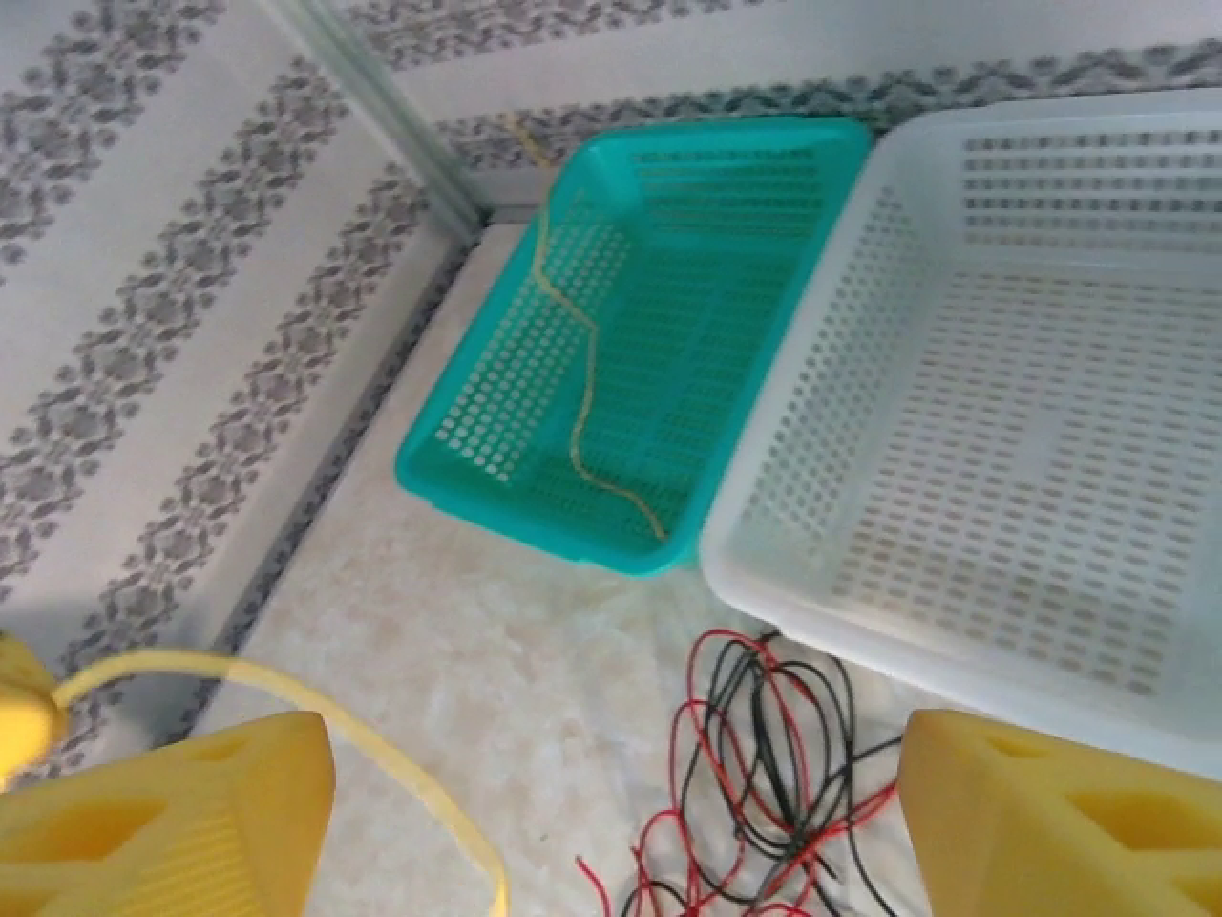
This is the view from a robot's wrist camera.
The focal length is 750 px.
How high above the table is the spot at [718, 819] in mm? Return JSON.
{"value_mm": 0}

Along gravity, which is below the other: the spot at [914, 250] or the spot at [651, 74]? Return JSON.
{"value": "spot at [914, 250]"}

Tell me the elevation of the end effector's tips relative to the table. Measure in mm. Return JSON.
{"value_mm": 376}

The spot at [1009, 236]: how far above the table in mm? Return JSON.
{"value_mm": 27}

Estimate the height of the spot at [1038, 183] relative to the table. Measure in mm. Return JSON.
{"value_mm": 64}

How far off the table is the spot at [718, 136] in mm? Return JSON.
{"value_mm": 107}

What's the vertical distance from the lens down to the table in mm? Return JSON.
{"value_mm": 464}

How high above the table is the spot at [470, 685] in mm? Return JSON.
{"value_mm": 0}

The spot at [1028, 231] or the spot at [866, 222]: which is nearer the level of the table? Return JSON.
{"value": "spot at [1028, 231]"}

